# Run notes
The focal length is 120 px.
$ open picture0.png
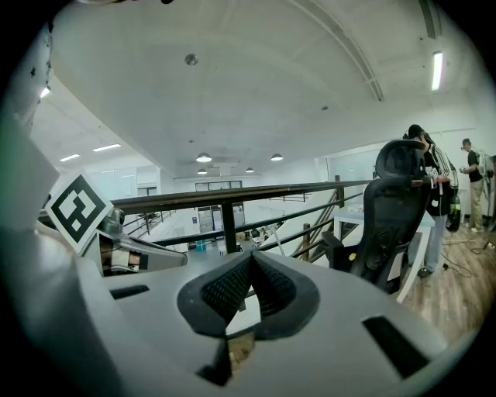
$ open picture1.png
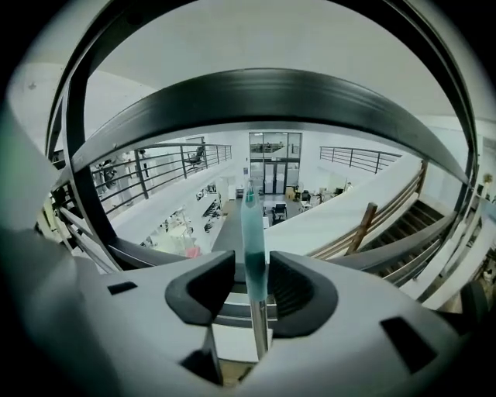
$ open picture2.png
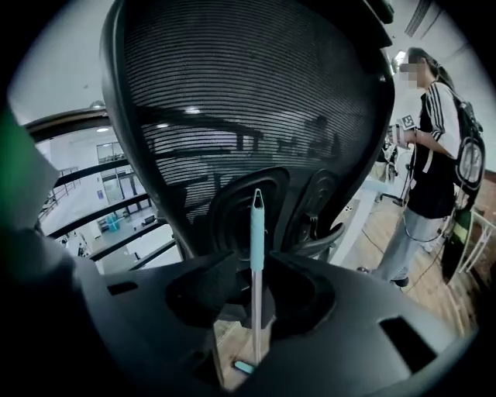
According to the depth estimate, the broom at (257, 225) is 0.3 feet from the camera.
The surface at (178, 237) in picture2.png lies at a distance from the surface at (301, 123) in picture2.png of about 0.7 feet.
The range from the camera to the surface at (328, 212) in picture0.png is 11.5 feet.
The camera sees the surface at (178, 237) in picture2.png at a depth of 0.5 feet.
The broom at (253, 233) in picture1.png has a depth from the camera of 0.3 feet.
